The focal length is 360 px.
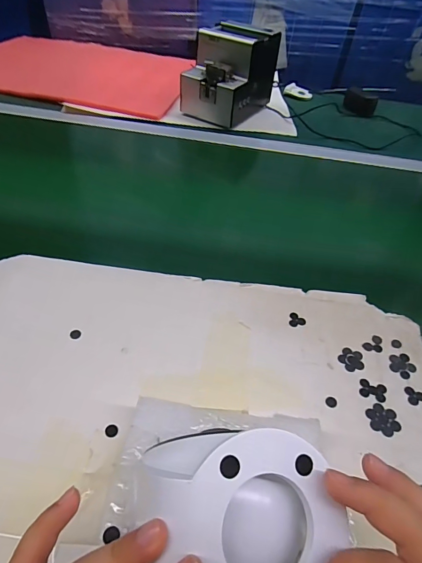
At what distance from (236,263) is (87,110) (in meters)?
0.746

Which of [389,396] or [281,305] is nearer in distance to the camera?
[389,396]

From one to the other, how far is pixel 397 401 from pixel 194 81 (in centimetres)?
66.2

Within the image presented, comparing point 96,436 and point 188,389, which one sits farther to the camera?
point 188,389

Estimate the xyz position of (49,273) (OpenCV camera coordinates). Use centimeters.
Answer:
(-18.5, -0.9, 41.4)

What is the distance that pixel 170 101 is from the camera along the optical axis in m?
0.783

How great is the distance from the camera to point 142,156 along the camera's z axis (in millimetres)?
1241

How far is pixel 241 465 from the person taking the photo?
0.563 ft

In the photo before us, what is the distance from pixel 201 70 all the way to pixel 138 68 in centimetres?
29.0

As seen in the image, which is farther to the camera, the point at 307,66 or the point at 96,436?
the point at 307,66

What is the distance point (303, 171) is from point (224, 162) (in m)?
0.263

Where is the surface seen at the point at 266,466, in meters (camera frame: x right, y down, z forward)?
(0.027, 0.090, 0.176)

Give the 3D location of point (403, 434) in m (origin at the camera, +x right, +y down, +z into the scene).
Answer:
(0.173, 0.138, 0.326)

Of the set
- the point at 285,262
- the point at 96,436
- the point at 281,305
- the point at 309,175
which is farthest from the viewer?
the point at 285,262

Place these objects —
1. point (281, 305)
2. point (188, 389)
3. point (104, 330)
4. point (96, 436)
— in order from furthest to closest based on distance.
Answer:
point (281, 305), point (104, 330), point (188, 389), point (96, 436)

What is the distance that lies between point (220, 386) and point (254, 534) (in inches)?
6.45

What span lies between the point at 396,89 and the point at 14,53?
1.046m

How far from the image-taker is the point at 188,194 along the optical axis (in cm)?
127.4

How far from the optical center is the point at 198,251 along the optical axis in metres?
1.336

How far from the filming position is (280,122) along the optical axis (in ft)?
2.571

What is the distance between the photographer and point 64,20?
1001 mm

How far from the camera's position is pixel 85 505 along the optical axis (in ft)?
0.867

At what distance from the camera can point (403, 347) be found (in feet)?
1.271
